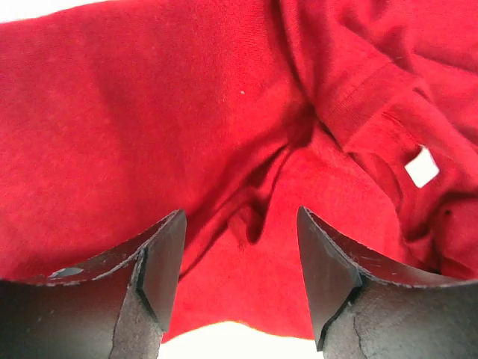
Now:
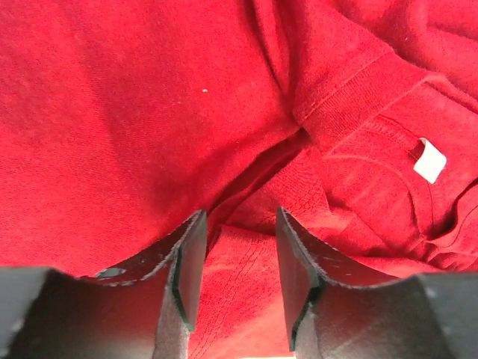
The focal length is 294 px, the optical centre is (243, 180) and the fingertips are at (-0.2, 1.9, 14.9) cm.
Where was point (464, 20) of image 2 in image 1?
[445, 41]
